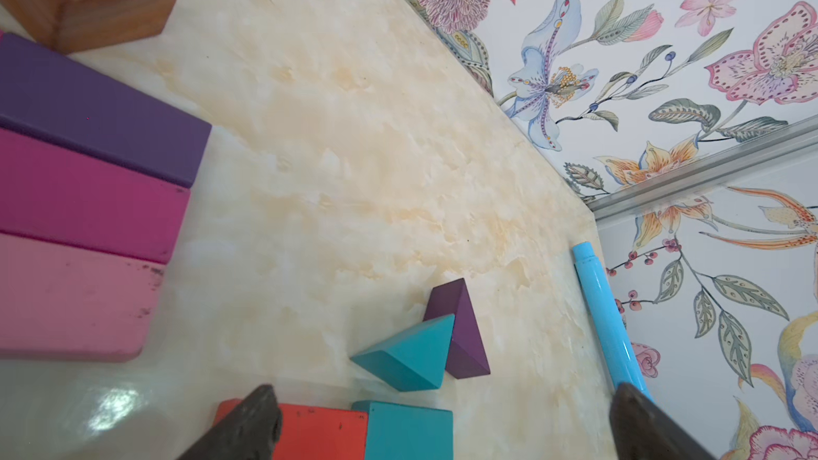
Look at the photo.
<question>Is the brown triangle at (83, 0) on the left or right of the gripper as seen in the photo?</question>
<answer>left</answer>
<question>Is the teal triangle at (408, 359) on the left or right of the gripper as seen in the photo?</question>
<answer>left</answer>
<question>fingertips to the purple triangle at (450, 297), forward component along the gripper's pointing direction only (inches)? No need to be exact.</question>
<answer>5 inches</answer>
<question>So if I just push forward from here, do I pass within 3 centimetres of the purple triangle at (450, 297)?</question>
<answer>no</answer>
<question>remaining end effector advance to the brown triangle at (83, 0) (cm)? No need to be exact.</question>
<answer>7 centimetres</answer>
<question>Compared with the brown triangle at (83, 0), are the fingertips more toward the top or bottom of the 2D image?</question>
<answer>bottom</answer>
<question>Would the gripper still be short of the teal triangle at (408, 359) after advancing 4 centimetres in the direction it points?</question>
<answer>yes</answer>
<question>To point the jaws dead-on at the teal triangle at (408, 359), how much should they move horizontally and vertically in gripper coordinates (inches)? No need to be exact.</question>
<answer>left by 1 inch, then down by 2 inches</answer>
